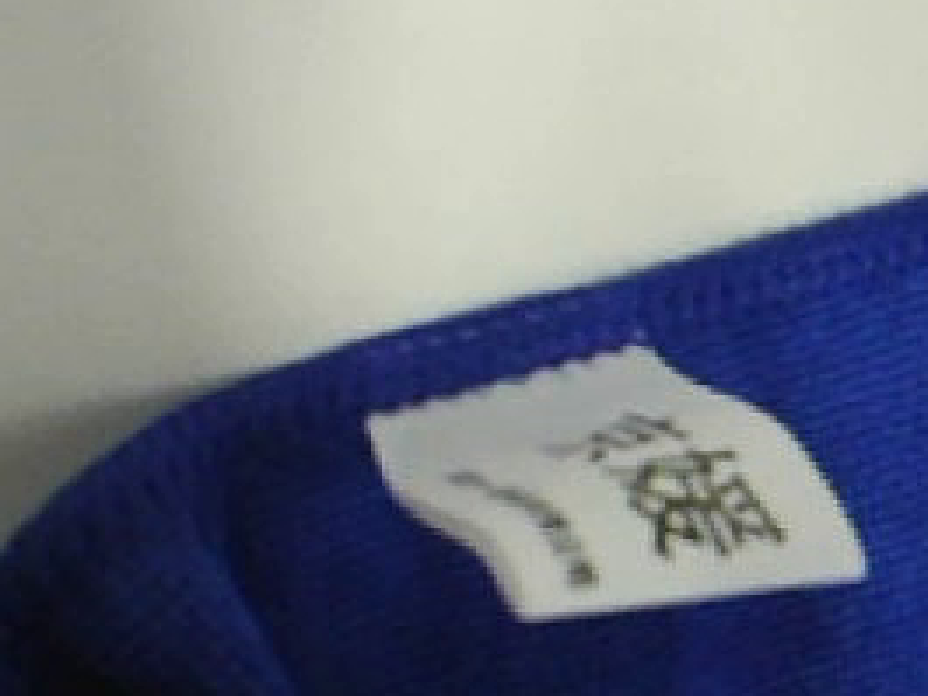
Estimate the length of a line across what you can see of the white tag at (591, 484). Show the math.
True span ≈ 2.8 cm
Endpoints: (404, 509), (810, 456)
Apparent span = √((810 − 404)² + (509 − 456)²) = 409 px
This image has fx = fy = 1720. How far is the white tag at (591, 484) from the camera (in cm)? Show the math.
Depth = focal length × true span / apparent span = 1720 × 2.8 / 409 = 11.8 cm
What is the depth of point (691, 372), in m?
0.141
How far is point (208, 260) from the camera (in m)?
0.127
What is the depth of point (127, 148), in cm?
12.4
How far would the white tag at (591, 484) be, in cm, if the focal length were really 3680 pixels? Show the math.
Depth = focal length × true span / apparent span = 3680 × 2.8 / 409 = 25.2 cm
